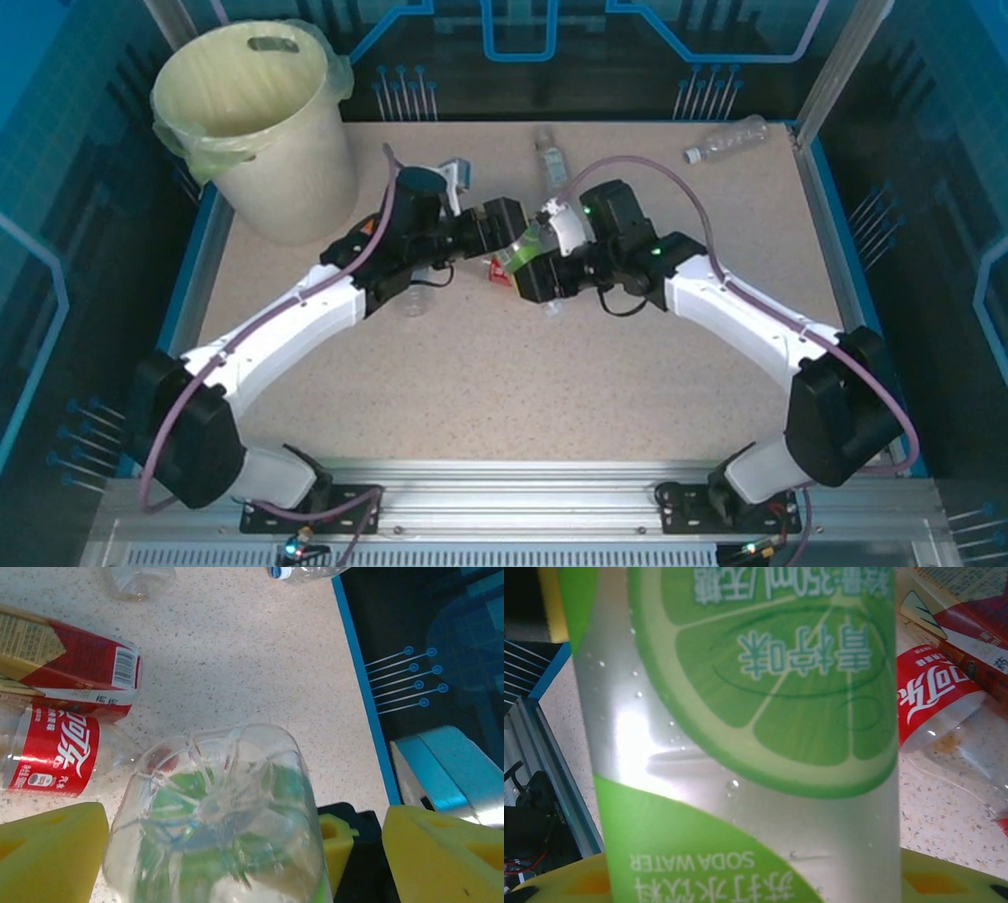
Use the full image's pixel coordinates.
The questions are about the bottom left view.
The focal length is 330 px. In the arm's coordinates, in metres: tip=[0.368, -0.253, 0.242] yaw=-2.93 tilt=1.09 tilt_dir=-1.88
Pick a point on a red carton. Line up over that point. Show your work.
Red carton: pixel (55, 667)
Where the gripper would land: (39, 831)
Gap right in the image ≈ -0.029 m (measured parallel to the ground, though from here the point appears right of the landing spot)
Gap up in the image ≈ 0.104 m
Image right, in the arm's axes = (cos(yaw), sin(yaw)) = (cos(-2.93), sin(-2.93)) = (-0.978, -0.210)
Image up, in the arm's axes = (-sin(yaw), cos(yaw)) = (0.210, -0.978)
Move = gap right * image right + gap up * image up = -0.029 * (-0.978, -0.210) + 0.104 * (0.210, -0.978) = (0.050, -0.096) m
Target = tip + move = (0.368, -0.253) + (0.050, -0.096) = (0.418, -0.349) m
Length of the move = sqrt(0.050^2 + (-0.096)^2) = 0.108 m
Lined up before moving (within 0.02 m)? 0.108 >= 0.02, so no
